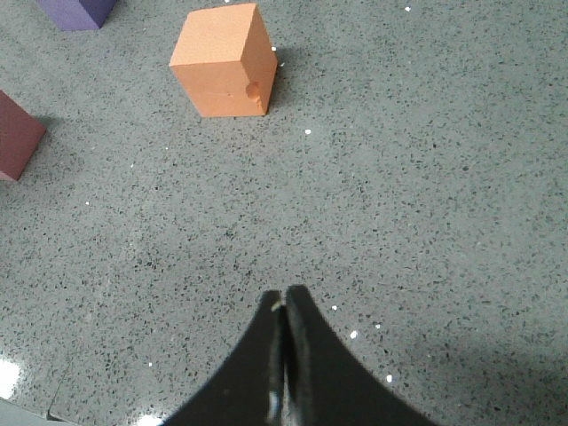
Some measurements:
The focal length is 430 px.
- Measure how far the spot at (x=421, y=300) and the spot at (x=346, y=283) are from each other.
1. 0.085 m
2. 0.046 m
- 2. 0.046 m
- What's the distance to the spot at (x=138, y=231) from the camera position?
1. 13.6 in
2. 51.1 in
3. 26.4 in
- 1. 13.6 in
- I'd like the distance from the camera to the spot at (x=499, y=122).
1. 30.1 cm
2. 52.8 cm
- 1. 30.1 cm
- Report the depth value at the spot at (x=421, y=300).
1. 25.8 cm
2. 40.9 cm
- 1. 25.8 cm
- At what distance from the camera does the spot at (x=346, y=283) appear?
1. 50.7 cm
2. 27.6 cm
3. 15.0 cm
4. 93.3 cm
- 2. 27.6 cm
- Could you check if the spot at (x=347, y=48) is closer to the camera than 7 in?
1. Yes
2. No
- 2. No
